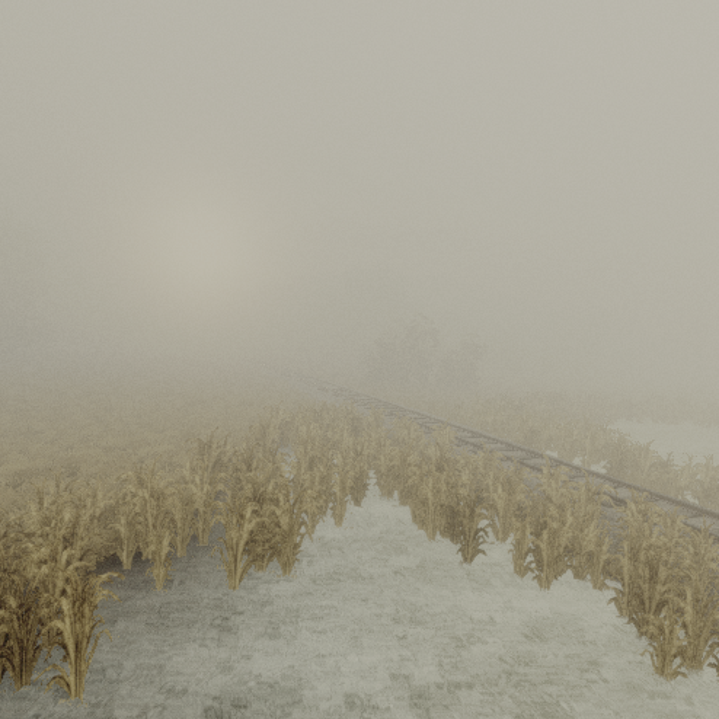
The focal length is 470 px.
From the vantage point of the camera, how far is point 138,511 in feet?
32.4

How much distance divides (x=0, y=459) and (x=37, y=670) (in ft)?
38.0

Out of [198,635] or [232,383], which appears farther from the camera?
[232,383]

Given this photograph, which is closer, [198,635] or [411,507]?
[198,635]

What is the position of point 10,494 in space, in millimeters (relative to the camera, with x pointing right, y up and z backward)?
(-8527, -3364, -12121)

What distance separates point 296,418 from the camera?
19.6 meters

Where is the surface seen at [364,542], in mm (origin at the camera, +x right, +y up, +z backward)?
(166, -4547, -11425)

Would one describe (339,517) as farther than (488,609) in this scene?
Yes

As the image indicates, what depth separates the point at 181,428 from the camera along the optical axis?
22.3 meters

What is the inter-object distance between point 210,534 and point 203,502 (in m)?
1.26

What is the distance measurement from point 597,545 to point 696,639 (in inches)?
97.3

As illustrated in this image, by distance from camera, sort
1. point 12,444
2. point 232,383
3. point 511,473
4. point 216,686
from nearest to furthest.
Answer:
point 216,686, point 511,473, point 12,444, point 232,383

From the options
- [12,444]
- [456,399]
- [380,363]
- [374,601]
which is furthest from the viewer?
[380,363]

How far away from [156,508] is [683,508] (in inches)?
522

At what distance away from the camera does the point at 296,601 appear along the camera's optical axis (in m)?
8.77

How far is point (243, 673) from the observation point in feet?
22.7

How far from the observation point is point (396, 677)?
6.88 m

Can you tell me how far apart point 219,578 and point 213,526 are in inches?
103

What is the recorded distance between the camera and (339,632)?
790cm
